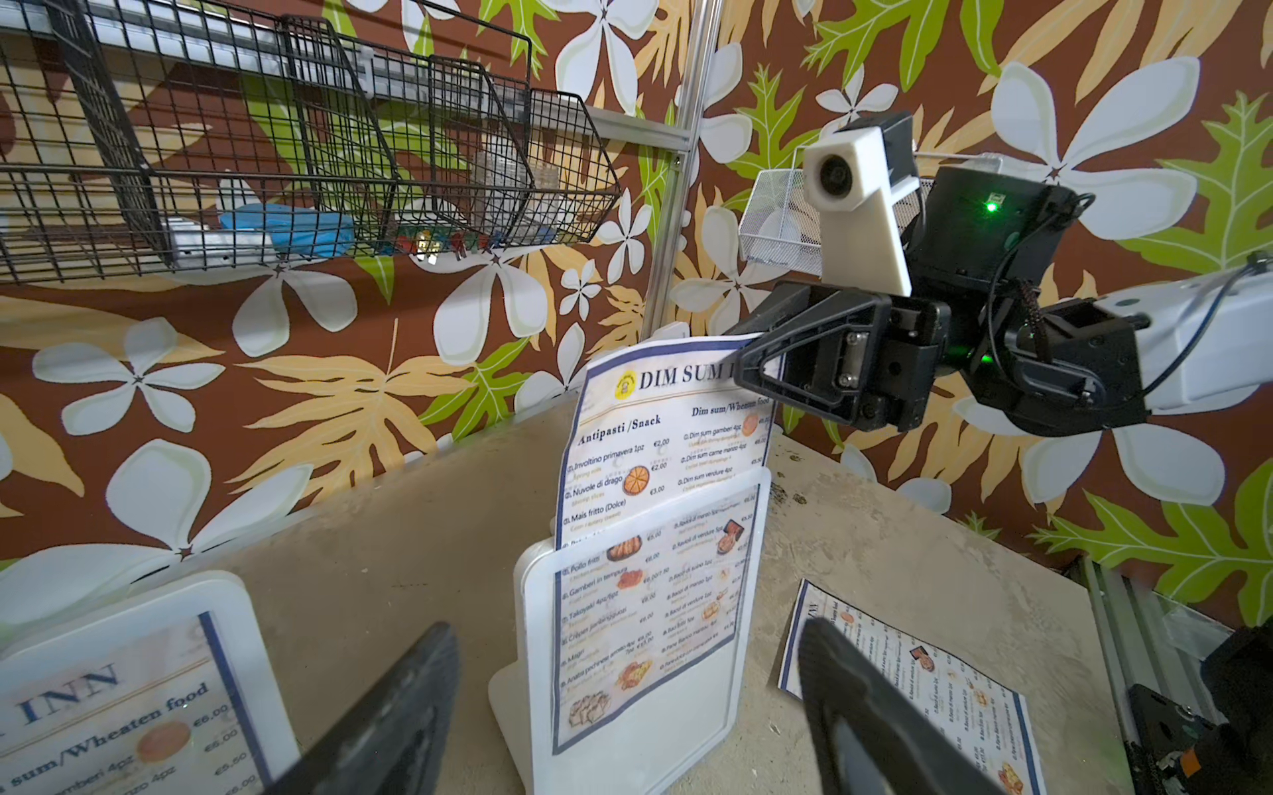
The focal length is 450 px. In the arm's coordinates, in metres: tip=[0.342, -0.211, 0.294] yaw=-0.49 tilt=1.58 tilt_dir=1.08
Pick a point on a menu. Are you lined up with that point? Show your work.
Menu: pixel (669, 426)
Spot straight below the gripper: below the image
Gap right in the image ≈ 0.021 m
Gap up in the image ≈ 0.121 m
Image right, in the arm's axes = (cos(yaw), sin(yaw)) = (cos(-0.49), sin(-0.49)) = (0.882, -0.471)
Image up, in the arm's axes = (-sin(yaw), cos(yaw)) = (0.471, 0.882)
Move = gap right * image right + gap up * image up = 0.021 * (0.882, -0.471) + 0.121 * (0.471, 0.882) = (0.076, 0.097) m
Target = tip + move = (0.342, -0.211) + (0.076, 0.097) = (0.418, -0.114) m
Distance to move = sqrt(0.076^2 + 0.097^2) = 0.123 m
Lined up (within 0.02 m)? 0.123 >= 0.02, so no
